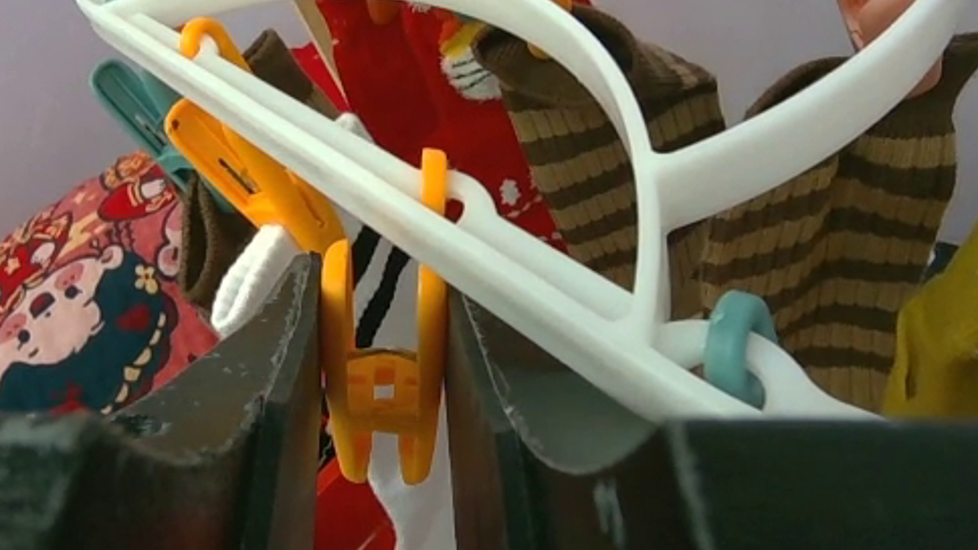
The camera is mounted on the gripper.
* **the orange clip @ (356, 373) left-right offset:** 0.005 m to the left
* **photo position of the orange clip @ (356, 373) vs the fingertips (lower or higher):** lower
